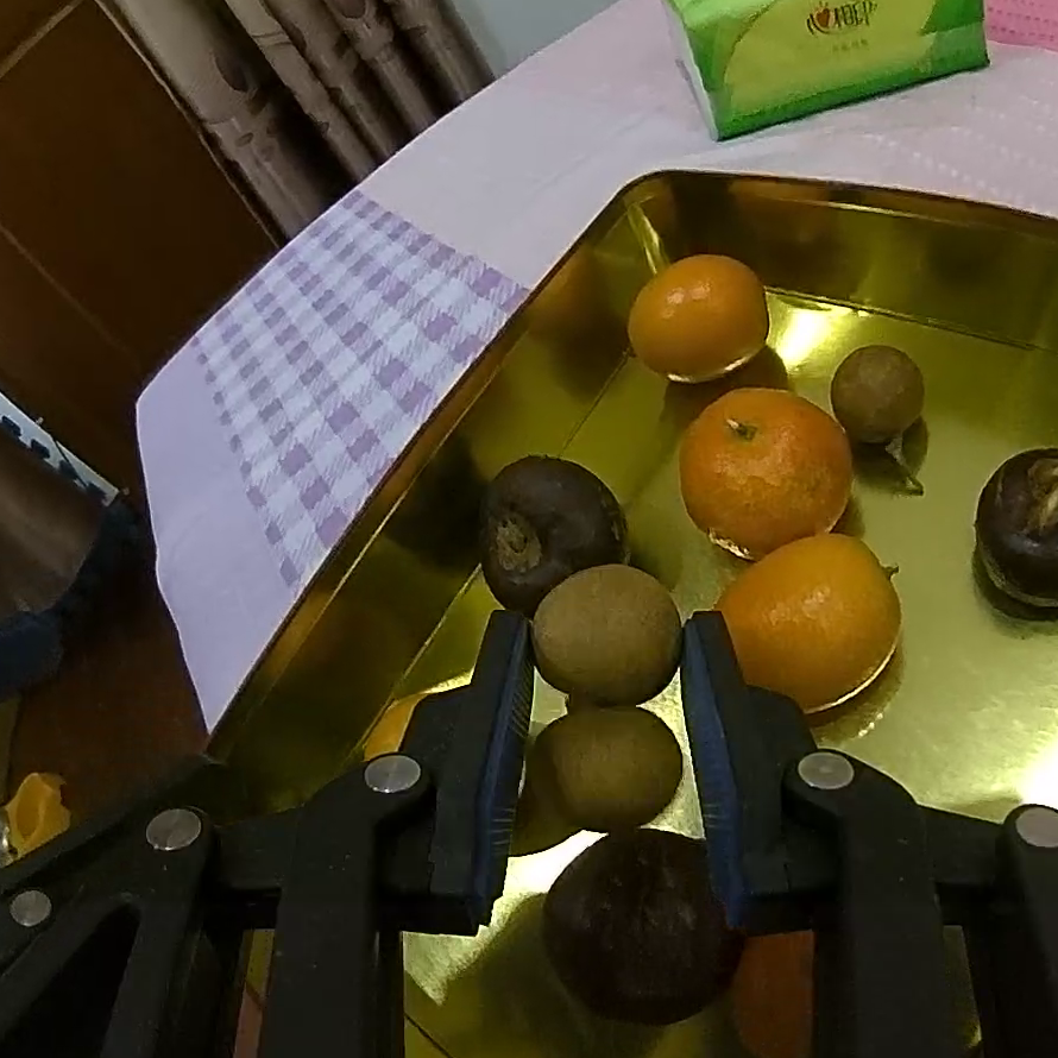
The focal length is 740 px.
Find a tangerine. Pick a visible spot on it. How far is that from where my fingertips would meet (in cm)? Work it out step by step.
Where the fingertips would meet: at (609, 649), depth ≈ 12.9 cm
Tangerine: at (762, 461), depth ≈ 15.8 cm
Ahead = object depth − fingertip depth = 15.8 − 12.9 = 2.9 cm
Right of the fingertips ≈ 3.4 cm
Down from the fingertips ≈ -3.3 cm
Straight-line distance = √(ahead² + right² + down²) = √(2.9² + 3.4² + (-3.3)²) = 5.6 cm
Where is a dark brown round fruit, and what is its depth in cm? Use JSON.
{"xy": [1053, 510], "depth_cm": 13.1}
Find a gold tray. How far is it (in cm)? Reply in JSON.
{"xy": [1039, 328], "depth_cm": 16.8}
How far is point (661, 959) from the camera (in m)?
0.110
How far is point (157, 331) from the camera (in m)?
1.113
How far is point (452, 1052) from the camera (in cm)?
12.9
